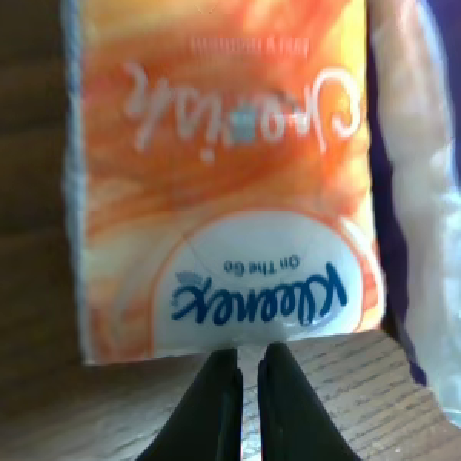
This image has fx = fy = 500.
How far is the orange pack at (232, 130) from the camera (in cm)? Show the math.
Actual size ≈ 4.7 cm
Endpoints: (69, 140), (365, 123)
Apparent size = √((365 - 69)² + (140 - 123)²) = 296 px
Distance = focal length × actual size / apparent size = 500 × 4.7 / 296 = 7.9 cm
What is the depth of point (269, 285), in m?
0.08
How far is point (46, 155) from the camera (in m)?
0.10
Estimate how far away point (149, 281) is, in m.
0.08
